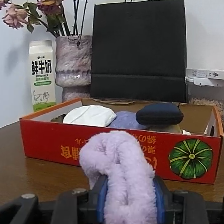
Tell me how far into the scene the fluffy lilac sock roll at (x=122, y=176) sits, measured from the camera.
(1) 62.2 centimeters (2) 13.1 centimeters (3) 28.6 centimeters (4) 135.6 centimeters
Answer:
(2)
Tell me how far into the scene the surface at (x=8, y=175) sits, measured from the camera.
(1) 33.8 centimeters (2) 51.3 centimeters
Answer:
(1)
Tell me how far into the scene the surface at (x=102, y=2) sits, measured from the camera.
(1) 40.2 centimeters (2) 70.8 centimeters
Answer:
(2)
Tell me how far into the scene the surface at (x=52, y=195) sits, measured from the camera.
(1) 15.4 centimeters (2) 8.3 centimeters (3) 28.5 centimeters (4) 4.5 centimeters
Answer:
(3)
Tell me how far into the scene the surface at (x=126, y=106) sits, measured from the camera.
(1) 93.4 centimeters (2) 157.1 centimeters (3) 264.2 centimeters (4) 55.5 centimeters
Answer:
(4)
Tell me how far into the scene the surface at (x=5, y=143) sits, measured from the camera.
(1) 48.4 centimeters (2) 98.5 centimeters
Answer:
(1)
